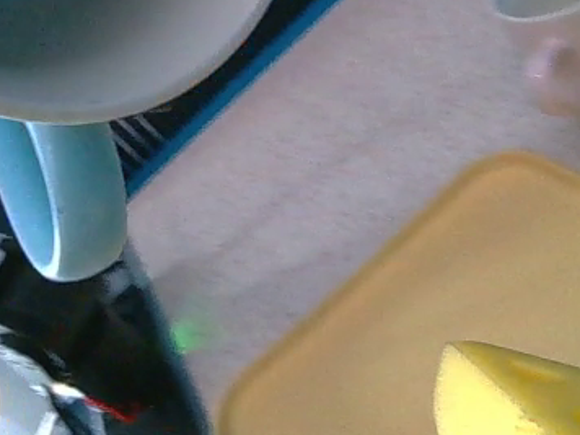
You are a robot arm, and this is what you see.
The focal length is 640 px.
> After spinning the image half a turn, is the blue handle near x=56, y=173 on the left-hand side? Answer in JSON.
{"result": "no"}
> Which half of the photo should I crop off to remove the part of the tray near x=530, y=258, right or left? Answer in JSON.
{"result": "right"}
